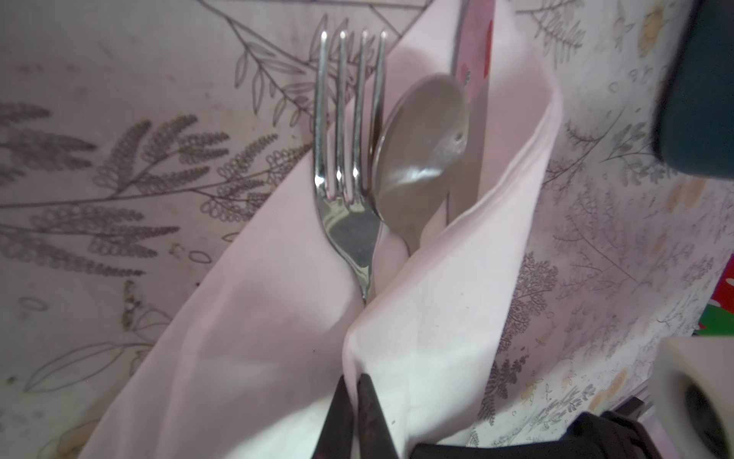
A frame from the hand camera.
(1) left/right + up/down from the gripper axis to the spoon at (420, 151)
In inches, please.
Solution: Right 0.9 in, up 2.9 in.
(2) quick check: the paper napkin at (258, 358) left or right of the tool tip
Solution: Left.
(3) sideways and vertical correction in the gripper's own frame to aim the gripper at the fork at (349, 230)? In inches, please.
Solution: Left 0.1 in, up 2.0 in.
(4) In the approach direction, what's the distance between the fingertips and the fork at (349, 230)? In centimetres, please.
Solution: 1.7 cm.
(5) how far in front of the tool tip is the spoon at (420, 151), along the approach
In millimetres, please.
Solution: 25 mm.
